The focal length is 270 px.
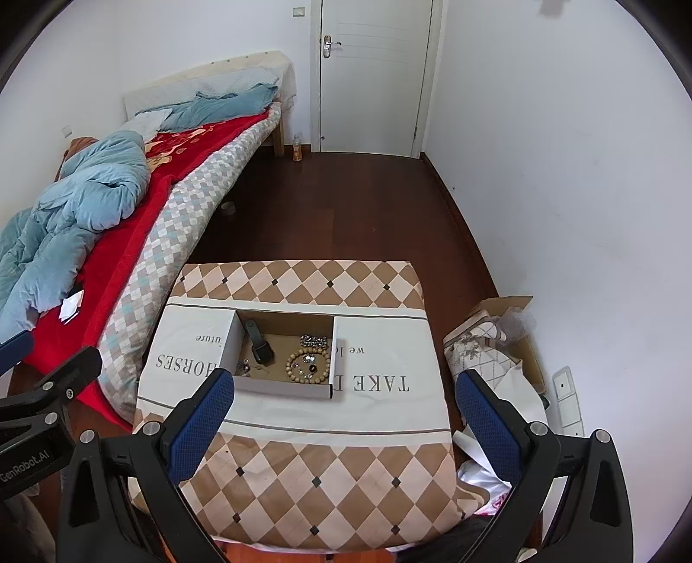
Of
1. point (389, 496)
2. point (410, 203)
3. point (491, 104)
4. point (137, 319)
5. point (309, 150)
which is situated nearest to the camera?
point (389, 496)

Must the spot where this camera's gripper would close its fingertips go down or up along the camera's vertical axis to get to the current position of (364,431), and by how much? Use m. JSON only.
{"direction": "down", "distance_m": 0.182}

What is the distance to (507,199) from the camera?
0.94m

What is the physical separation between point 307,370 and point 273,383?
3.51 inches

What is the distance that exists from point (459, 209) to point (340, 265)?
1.19 m

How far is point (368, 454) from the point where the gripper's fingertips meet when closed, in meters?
0.32

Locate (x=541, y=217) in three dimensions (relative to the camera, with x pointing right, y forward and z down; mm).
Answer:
(701, 728, -273)

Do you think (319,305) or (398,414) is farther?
(319,305)

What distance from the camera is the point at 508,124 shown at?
81.6 centimetres

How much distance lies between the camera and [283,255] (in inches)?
49.59

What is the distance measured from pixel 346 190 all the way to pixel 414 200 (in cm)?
45.8

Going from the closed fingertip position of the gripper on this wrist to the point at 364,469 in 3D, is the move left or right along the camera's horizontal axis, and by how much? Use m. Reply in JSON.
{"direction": "right", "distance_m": 0.031}

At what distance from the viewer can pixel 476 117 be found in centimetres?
107.1

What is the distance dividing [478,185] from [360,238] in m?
0.70

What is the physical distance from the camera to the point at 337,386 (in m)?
0.43

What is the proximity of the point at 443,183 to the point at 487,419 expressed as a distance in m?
1.91

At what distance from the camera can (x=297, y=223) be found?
56.01 inches

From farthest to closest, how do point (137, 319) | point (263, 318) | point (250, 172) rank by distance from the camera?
1. point (250, 172)
2. point (137, 319)
3. point (263, 318)

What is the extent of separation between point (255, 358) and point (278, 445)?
0.525 ft

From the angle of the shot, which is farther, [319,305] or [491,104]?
[491,104]

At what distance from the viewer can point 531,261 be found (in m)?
0.81

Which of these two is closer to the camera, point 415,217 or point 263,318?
point 263,318

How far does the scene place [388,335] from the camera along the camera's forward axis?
19.64 inches

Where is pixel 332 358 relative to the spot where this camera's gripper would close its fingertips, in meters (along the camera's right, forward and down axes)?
(-0.018, 0.259, 0.058)

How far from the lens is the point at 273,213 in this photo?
1481mm

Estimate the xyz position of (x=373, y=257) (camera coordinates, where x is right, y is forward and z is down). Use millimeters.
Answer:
(142, 1278, -179)

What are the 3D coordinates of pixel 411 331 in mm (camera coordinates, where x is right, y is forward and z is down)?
(131, 506, 71)
